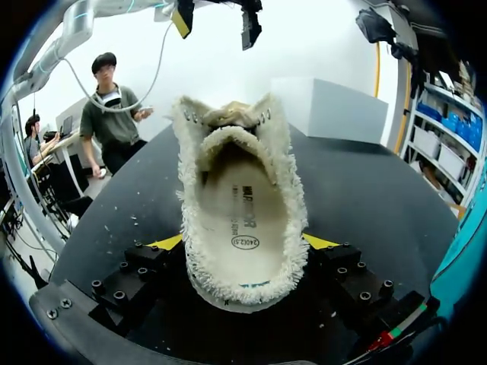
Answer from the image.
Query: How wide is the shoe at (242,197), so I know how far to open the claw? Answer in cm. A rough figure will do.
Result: about 7 centimeters
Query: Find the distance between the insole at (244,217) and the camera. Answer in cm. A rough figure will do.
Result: about 12 centimeters
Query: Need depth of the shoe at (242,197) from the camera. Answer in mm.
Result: about 133 millimeters
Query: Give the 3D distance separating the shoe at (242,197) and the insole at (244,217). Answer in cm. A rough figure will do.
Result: about 2 centimeters
